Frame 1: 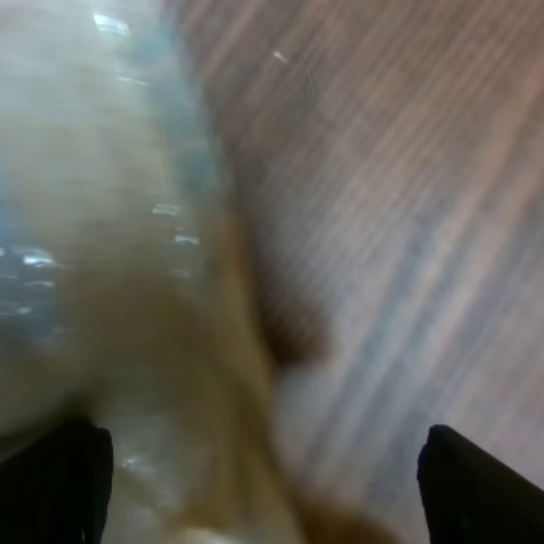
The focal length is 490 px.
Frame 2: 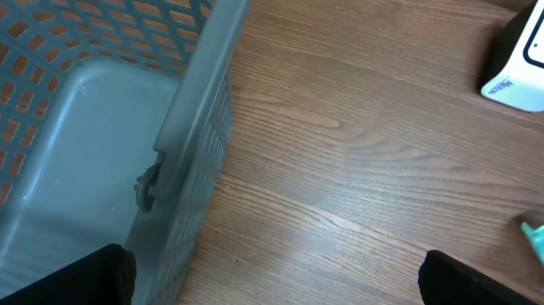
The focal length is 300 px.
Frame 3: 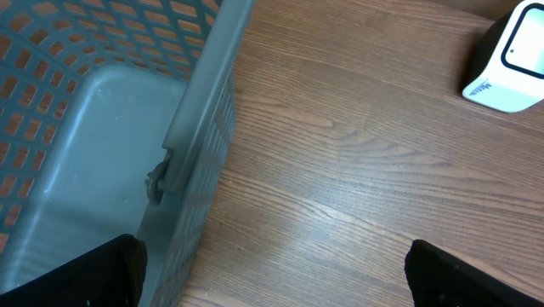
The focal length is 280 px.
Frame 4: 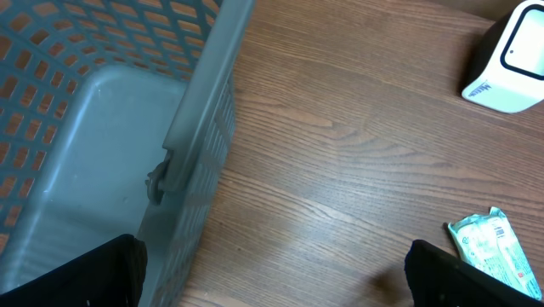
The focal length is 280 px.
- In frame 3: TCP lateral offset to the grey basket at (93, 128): Left by 26 cm
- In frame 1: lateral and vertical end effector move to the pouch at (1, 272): Left by 5 cm / up by 3 cm
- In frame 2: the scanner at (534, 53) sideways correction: Right by 31 cm
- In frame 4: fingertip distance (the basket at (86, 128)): 40 cm
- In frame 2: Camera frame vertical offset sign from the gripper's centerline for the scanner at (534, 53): Up
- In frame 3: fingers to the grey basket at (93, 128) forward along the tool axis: 30 cm
